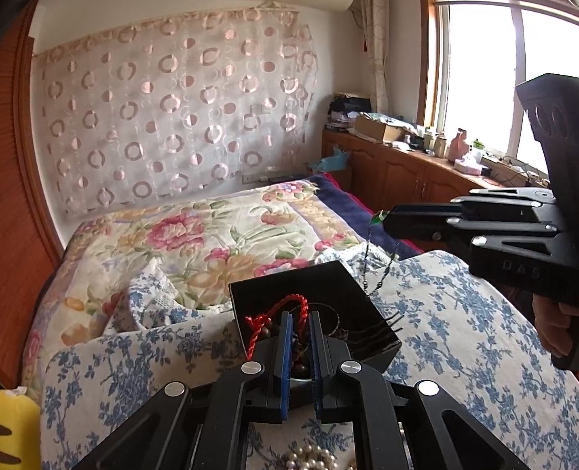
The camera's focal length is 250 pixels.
[request] Along the viewing direction, how far away is the spot at pixel (408, 154)? Round it.
[reply] 137 cm
[request] What depth does the camera see the spot at pixel (215, 256) at? Round it.
[reply] 85 cm
[request] depth from camera for the spot at pixel (322, 261)
Round it.
[reply] 69 cm
[request] What's the distance to the spot at pixel (108, 226) from the camera position? Round it.
[reply] 100 cm
[request] How far is the spot at pixel (408, 154) from the spot at pixel (108, 226)? Round it.
[reply] 173 cm
